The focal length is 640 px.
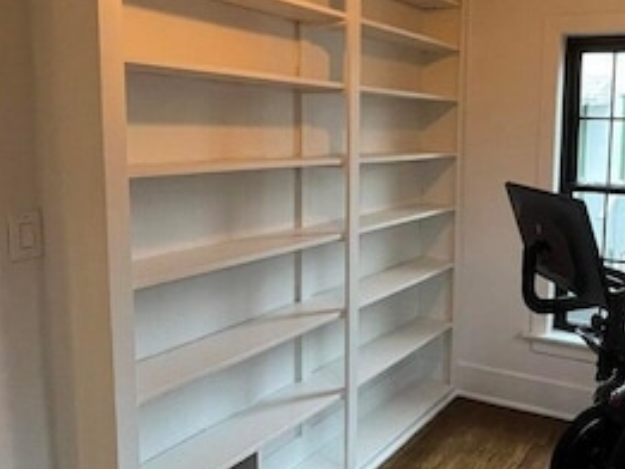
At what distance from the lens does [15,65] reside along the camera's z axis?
6.24ft

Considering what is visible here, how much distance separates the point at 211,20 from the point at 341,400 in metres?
1.61

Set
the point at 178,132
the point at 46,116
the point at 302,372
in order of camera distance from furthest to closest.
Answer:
the point at 302,372
the point at 178,132
the point at 46,116

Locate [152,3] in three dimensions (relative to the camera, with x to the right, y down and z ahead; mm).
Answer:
(-474, -747, 2241)

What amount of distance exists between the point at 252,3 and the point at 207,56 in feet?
0.81

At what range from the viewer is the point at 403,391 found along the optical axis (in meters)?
3.63

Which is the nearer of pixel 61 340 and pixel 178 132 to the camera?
pixel 61 340

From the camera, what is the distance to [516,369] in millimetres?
3518

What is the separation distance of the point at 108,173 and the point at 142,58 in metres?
0.40

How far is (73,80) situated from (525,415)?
2777 mm

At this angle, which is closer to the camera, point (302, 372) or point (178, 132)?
point (178, 132)

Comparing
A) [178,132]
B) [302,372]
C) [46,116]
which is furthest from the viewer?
[302,372]

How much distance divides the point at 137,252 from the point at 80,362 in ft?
1.51

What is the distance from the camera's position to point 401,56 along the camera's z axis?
11.1ft

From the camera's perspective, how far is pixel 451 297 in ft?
11.9

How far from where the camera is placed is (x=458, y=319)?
367 cm

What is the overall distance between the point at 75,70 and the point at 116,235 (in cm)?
43

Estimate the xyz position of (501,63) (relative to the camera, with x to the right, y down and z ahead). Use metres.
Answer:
(1.03, -0.93, 3.31)

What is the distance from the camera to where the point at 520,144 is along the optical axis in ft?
10.8

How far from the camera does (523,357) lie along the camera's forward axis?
11.4 feet

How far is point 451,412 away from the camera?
3.58 meters

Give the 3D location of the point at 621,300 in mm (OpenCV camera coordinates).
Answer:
(1092, 240, 2100)

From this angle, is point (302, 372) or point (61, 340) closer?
point (61, 340)
